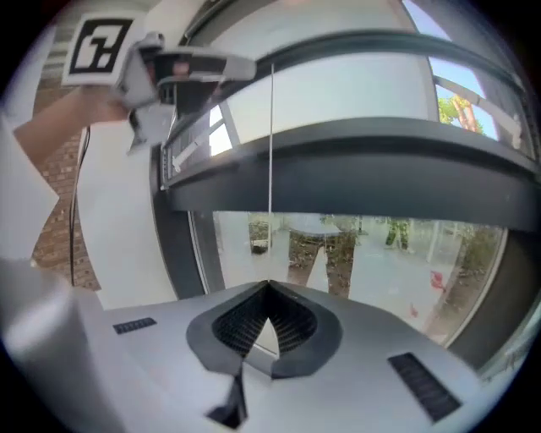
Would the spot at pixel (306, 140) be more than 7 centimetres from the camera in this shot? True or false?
true
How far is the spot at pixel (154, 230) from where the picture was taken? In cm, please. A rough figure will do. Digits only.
35
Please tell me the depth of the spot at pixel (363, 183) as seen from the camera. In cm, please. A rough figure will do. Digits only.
12
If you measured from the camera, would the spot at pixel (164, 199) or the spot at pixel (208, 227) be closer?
spot at pixel (164, 199)
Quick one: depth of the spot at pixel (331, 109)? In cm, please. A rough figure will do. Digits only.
33
